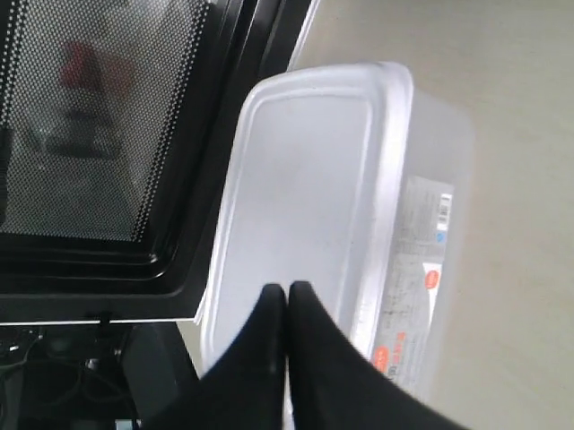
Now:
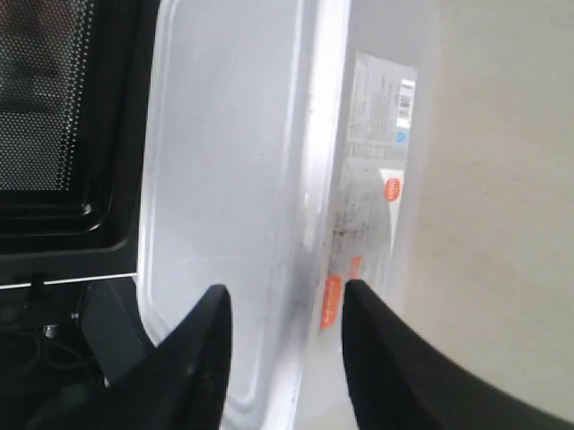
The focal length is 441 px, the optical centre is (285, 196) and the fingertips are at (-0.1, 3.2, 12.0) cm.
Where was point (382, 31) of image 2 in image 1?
[428, 158]
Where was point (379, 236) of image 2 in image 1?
[420, 316]
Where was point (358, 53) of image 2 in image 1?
[409, 175]
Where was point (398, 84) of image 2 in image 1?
[439, 197]
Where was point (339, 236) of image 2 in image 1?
[389, 315]
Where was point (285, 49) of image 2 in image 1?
[353, 168]
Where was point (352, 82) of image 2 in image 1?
[404, 199]
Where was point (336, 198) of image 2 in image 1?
[388, 285]
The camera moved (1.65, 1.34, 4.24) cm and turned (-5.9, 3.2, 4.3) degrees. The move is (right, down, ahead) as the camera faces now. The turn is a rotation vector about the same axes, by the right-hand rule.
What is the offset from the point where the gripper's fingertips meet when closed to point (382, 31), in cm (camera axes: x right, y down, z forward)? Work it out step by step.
Same point in image 1: (428, 158)
Lens distortion: small
With the camera's turn undone = (428, 158) rotated by (5.9, -3.2, -4.3) degrees = (398, 103)
Shift in y = 103 − 31 = 72 px
Pixels from centre = 103 − 196 = -93 px
Depth = (focal length × move down − pixels from centre × move ahead) ÷ shift = (441 × 1.34 − (-93) × 4.24) ÷ 72 = (590.94 − (-394.32)) ÷ 72 = 985.26 ÷ 72 = 13.7 cm
Right of the camera = (x − centre x) × depth ÷ focal length = (382 − 285) × 13.7 ÷ 441 = 3.0 cm
Down from the camera = (y − centre y) × depth ÷ focal length = (31 − 196) × 13.7 ÷ 441 = -5.1 cm
Offset = (right, down, depth) − fingertips = (3.0, -5.1, 13.7) − (-0.1, 3.2, 12.0) = (3.1, -8.3, 1.7) cm
Between the fingers? no
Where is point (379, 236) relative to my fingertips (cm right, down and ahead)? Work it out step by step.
Same point in image 1: (420, 316)
Lens distortion: small
With the camera's turn undone = (420, 316) rotated by (5.9, -3.2, -4.3) degrees = (398, 258)
Shift in y = 258 − 236 = 22 px
Pixels from centre = 258 − 196 = 62 px
Depth = (focal length × move down − pixels from centre × move ahead) ÷ shift = (441 × 1.34 − 62 × 4.24) ÷ 22 = (590.94 − 262.88) ÷ 22 = 328.06 ÷ 22 = 14.9 cm
Right of the camera = (x − centre x) × depth ÷ focal length = (379 − 285) × 14.9 ÷ 441 = 3.2 cm
Down from the camera = (y − centre y) × depth ÷ focal length = (236 − 196) × 14.9 ÷ 441 = 1.4 cm
Offset = (right, down, depth) − fingertips = (3.2, 1.4, 14.9) − (-0.1, 3.2, 12.0) = (3.3, -1.8, 2.9) cm
Between the fingers? no
